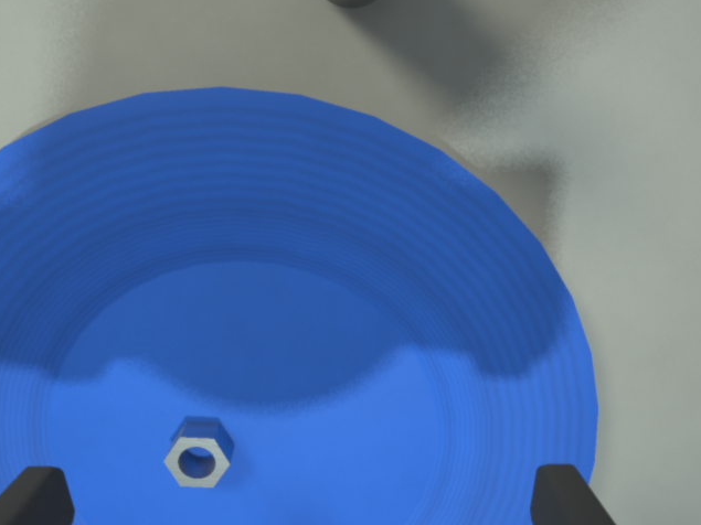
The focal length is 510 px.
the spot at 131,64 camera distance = 125mm
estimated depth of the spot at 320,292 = 139mm
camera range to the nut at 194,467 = 146mm
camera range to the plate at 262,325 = 140mm
